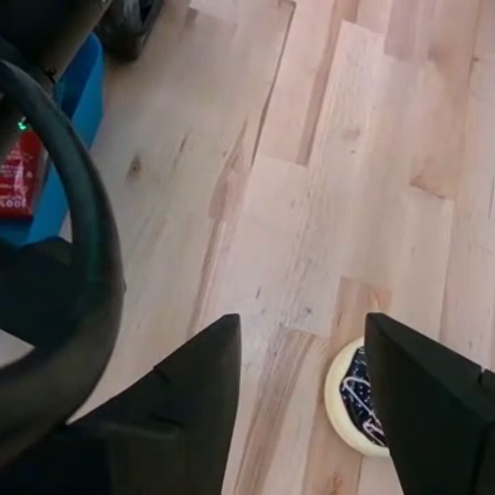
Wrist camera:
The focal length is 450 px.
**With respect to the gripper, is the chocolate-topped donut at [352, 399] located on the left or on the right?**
right

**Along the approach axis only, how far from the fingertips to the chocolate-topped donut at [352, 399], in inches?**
5.7 in

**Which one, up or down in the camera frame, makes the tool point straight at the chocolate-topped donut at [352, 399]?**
down

